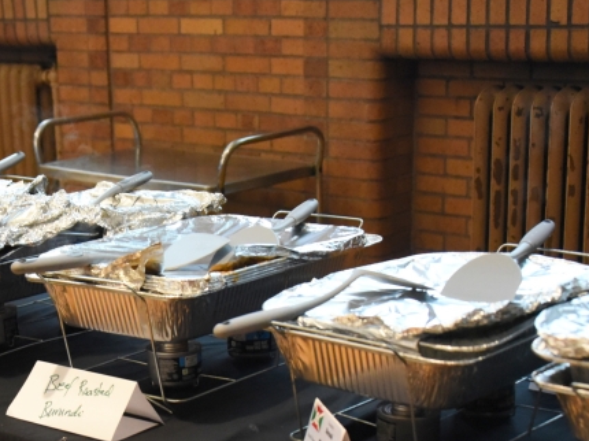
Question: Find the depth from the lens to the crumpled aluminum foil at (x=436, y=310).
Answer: around 216.1 cm

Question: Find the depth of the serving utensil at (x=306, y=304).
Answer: around 221.2 cm

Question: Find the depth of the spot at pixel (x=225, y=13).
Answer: around 460.5 cm

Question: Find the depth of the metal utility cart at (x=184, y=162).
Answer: around 455.5 cm

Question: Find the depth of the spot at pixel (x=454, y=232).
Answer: around 447.8 cm

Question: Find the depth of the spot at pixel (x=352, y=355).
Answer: around 213.4 cm

